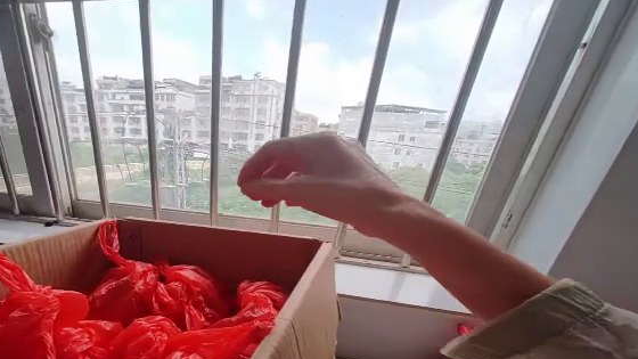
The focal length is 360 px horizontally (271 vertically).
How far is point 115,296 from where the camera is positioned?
1.189ft

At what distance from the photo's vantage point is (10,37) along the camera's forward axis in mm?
754

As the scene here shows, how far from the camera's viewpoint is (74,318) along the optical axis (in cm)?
27.6

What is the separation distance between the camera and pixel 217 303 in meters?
0.403

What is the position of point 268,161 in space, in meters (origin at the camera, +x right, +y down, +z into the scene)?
(-0.035, -0.015, 0.258)

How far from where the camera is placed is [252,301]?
35.8 centimetres

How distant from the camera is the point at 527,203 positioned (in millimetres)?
618

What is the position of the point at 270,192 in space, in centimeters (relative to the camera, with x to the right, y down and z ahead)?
(-3.2, 1.1, 24.1)

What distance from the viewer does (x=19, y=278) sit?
283mm

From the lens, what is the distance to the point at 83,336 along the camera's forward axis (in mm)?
253

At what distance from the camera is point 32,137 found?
774 mm

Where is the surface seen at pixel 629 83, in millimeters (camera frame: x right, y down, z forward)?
(381, -142, 574)
